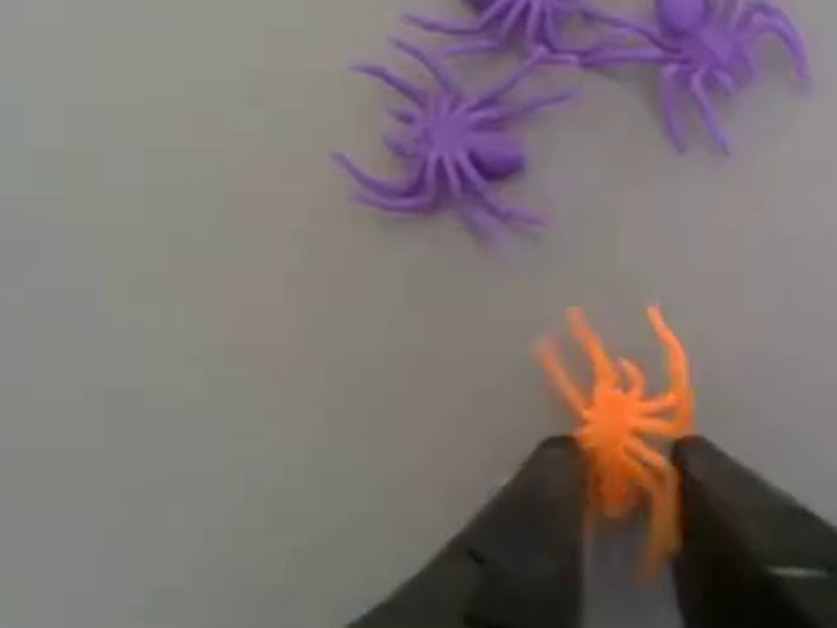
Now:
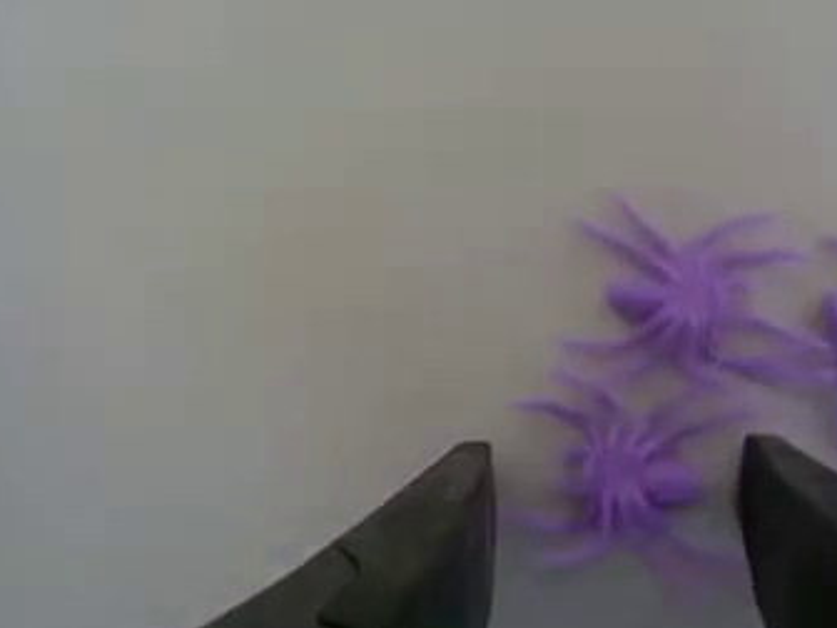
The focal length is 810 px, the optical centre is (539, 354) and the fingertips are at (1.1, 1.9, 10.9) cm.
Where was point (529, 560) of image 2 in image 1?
[362, 206]
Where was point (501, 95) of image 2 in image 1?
out of view
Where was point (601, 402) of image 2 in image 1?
[438, 76]
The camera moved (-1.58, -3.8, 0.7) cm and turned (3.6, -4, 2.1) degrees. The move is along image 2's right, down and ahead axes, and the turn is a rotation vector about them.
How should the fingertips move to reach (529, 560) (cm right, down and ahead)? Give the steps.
Match in image 1: (362, 206)
Lens distortion: small
Corrected for the turn = (362, 206) rotated by (-3.6, 4, -2.1) degrees = (418, 265)
Disparity in y = 265 - 560 = -295 px
Pixels from centre = 265 - 354 = -89 px
Depth = (focal length × move down - pixels from centre × move ahead) / disparity = (810 × (-3.8) - (-89) × 0.7) / (-295) = (-3078 - (-62.3)) / (-295) = -3015.7 / (-295) = 10.2 cm
Right of the camera = (x - centre x) × depth / focal length = (529 - 539) × 10.2 / 810 = -0.1 cm
Down from the camera = (y - centre y) × depth / focal length = (560 - 354) × 10.2 / 810 = 2.6 cm
Offset = (right, down, depth) - fingertips = (-0.1, 2.6, 10.2) - (1.1, 1.9, 10.9) = (-1.2, 0.7, -0.7) cm
If I closed now, would that point be between the fingertips? yes
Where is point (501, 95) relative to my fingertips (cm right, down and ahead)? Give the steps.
Match in image 1: out of view, so can't triangulate
Estimated depth ≈ 12.1 cm
Right of the camera = (x - centre x) × depth / focal length = (501 - 539) × 12.1 / 810 = -0.6 cm
Down from the camera = (y - centre y) × depth / focal length = (95 - 354) × 12.1 / 810 = -3.9 cm
Offset = (right, down, depth) - fingertips = (-0.6, -3.9, 12.1) - (1.1, 1.9, 10.9) = (-1.7, -5.8, 1.2) cm
If I closed now, would that point be between the fingertips? no
